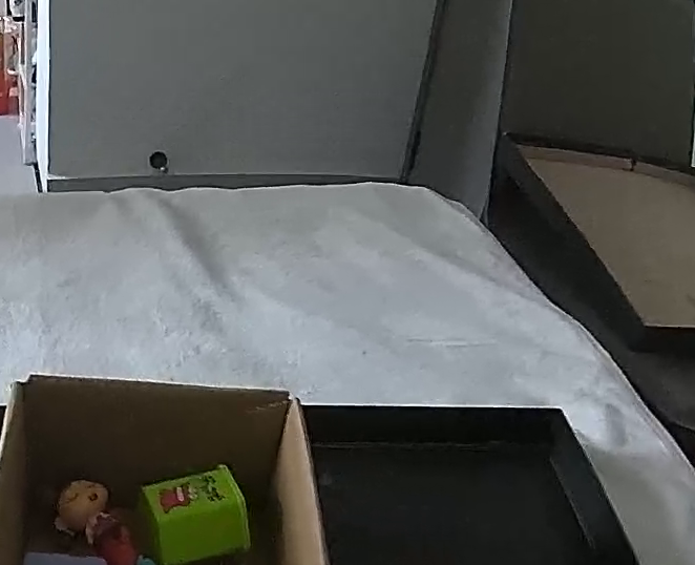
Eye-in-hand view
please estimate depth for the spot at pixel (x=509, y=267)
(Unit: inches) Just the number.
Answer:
32.0
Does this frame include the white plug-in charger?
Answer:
No.
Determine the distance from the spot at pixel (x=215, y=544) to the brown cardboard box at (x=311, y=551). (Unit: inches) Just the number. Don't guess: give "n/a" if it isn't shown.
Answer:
2.7
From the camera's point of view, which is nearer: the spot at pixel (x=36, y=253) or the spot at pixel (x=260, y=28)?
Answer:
spot at pixel (x=36, y=253)
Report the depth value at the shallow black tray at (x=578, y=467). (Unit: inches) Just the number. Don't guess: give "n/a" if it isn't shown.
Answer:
20.8
